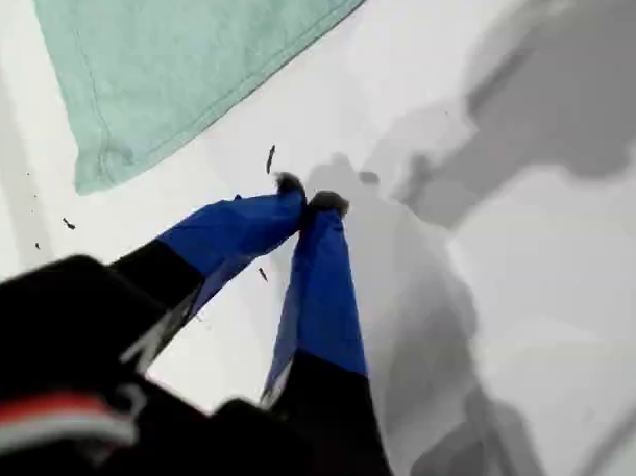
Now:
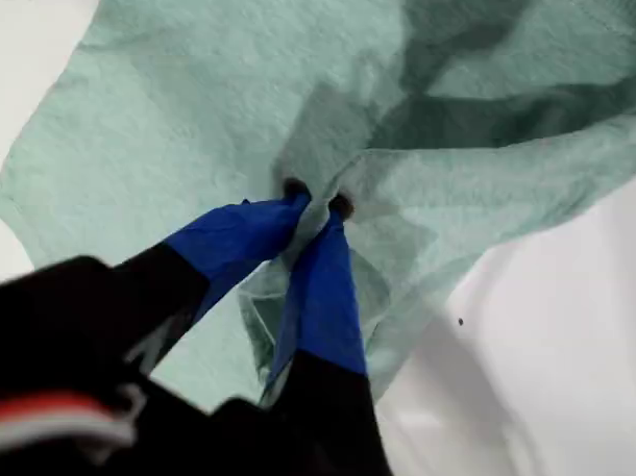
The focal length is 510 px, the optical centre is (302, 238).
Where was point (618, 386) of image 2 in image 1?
out of view
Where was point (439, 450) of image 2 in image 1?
[488, 28]
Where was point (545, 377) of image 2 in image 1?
out of view
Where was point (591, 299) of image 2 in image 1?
out of view
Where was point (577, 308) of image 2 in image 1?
out of view
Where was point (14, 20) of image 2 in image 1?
out of view
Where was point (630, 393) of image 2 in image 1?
out of view
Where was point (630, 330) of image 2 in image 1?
out of view
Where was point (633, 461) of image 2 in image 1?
out of view
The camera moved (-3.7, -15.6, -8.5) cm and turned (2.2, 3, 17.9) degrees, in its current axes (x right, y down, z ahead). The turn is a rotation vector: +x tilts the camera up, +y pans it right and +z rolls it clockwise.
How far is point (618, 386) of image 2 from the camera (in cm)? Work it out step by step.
In image 1: out of view, so can't triangulate
Depth by eye ≈ 18.3 cm
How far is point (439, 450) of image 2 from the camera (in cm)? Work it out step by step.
In image 1: (488, 28)
Lens distortion: small
Without the rotation = (488, 28) rotated by (-2.2, -3, -17.9) degrees = (388, 12)
Parallax in y = 12 - 450 = -438 px
Pixels from centre = 12 - 238 = -226 px
Depth = (focal length * move down - pixels from centre * move ahead) / parallax = (510 * (-15.6) - (-226) * (-8.5)) / (-438) = (-7956 - 1921) / (-438) = -9877 / (-438) = 22.6 cm
